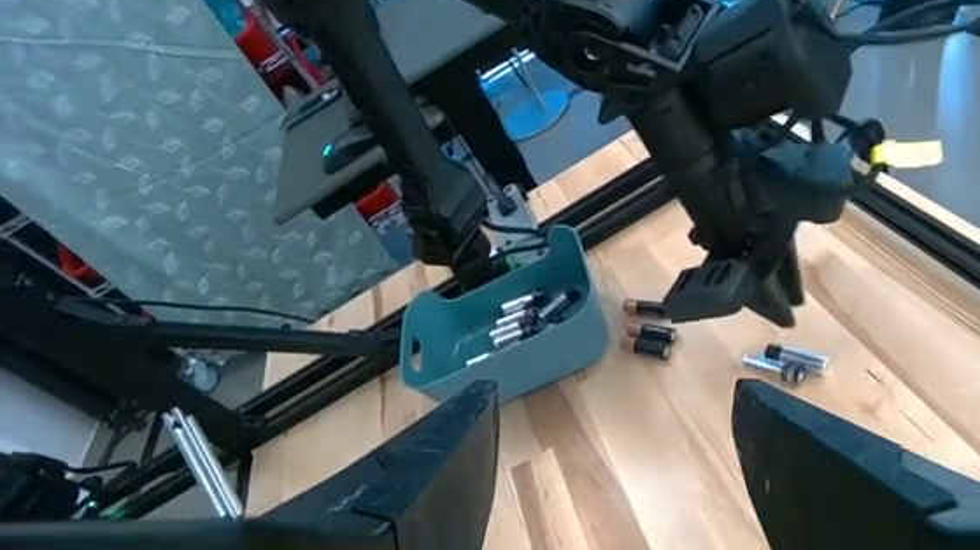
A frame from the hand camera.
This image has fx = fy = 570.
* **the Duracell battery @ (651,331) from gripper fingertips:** 43.2 cm
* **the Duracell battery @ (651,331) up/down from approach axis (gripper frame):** down by 15.7 cm
